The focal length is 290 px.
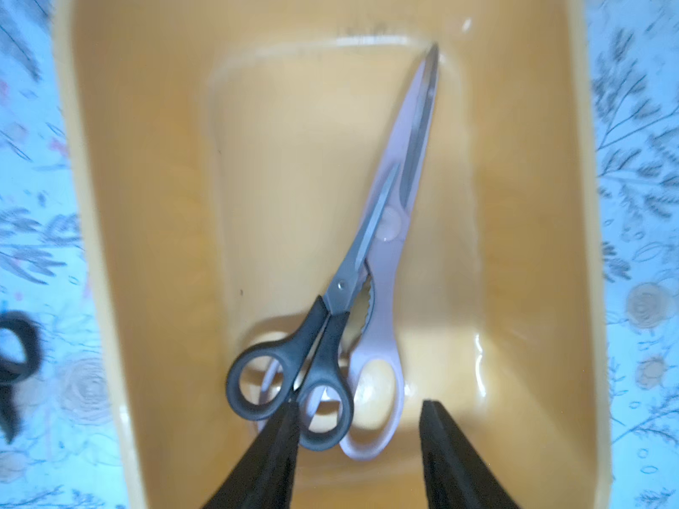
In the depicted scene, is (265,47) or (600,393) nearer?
(600,393)

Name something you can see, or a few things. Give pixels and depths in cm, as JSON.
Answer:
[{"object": "orange-yellow storage box", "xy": [88, 219], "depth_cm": 8.9}]

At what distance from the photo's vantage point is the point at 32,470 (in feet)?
0.533

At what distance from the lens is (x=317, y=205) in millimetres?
154

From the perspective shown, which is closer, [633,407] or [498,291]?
[498,291]

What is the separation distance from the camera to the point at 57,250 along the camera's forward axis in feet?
0.512

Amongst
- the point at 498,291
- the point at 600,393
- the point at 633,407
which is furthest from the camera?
the point at 633,407

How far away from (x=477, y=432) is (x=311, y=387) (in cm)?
9.7

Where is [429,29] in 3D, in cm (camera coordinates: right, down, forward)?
(4.6, -10.5, 14.0)

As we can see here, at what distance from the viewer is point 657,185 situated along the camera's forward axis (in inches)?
6.04

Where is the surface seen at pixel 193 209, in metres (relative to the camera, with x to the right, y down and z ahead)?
(-0.067, -0.019, 0.138)

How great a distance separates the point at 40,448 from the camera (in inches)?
6.36

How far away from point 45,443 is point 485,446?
0.233 m

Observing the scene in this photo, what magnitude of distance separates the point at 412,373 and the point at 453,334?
0.030m

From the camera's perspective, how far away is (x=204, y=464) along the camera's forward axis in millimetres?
122

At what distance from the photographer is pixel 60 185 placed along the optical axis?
0.506 ft

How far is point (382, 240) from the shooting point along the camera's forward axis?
14.3 cm

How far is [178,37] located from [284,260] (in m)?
0.099
